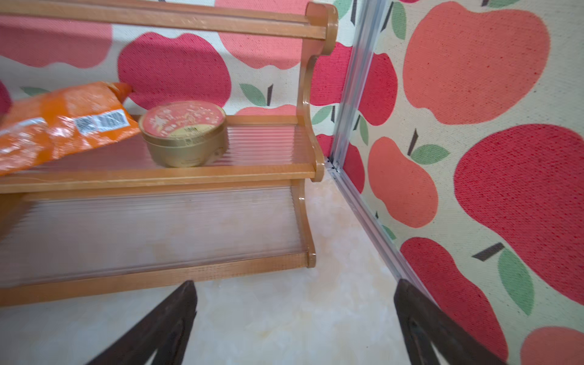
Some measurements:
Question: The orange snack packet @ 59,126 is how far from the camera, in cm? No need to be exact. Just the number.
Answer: 22

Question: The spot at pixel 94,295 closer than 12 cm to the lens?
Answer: no

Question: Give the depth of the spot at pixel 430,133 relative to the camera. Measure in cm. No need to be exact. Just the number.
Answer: 33

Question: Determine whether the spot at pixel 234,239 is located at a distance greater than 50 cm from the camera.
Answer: no

